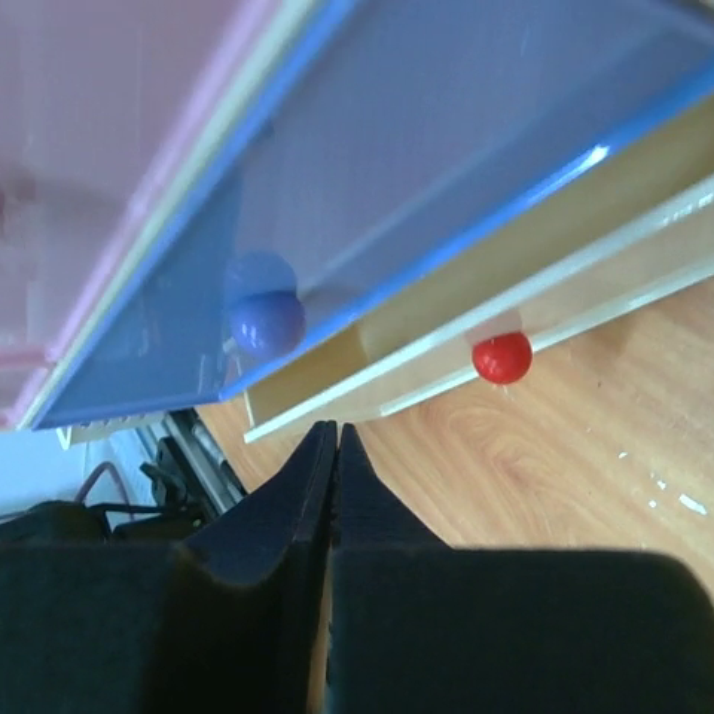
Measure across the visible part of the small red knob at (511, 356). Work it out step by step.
Physical size ≈ 1.8 cm
Endpoints: (476, 368), (531, 350)
Size in the image = sqrt((531 - 476)^2 + (368 - 350)^2) = 58 px
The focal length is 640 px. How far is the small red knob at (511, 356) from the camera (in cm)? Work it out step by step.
Distance = focal length * physical size / size in the image = 640 * 1.8 / 58 = 19.9 cm
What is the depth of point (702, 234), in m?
0.138
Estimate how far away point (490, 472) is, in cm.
26.8
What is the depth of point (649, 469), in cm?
21.2
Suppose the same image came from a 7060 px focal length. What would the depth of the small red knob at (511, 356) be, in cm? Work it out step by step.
Distance = focal length * physical size / size in the image = 7060 * 1.8 / 58 = 219.1 cm
